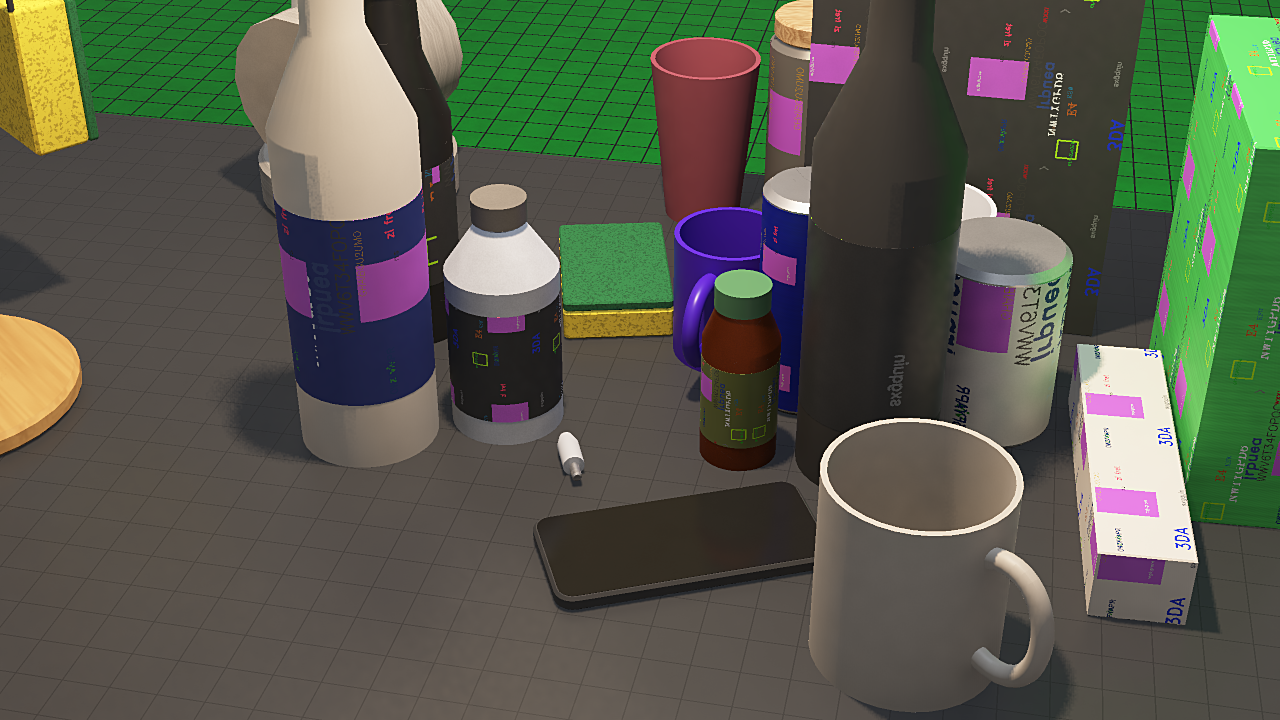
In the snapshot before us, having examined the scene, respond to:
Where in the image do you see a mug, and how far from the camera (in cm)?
[920, 586], 75.5 cm

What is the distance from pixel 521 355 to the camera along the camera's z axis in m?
0.943

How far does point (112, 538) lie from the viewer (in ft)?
2.953

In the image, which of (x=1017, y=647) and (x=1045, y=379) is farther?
(x=1045, y=379)

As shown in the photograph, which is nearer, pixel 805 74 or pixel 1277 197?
pixel 1277 197

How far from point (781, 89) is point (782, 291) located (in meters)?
0.230

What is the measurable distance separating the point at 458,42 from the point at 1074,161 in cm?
43.1

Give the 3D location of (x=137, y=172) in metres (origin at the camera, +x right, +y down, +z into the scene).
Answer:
(-0.361, -0.135, 1.263)

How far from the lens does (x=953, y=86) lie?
1.007m

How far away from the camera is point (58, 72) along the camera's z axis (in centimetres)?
100.3

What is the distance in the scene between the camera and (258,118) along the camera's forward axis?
3.859 ft

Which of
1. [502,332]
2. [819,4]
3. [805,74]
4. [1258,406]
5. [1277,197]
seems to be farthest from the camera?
[805,74]

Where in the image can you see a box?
[1130,487]

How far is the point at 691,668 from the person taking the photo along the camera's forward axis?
32.18 inches

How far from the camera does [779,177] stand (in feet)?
3.125

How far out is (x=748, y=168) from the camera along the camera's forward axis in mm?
2937

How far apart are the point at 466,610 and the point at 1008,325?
318 mm

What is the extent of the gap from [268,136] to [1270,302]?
0.494 meters

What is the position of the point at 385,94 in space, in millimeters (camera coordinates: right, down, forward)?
(-125, -130, 864)
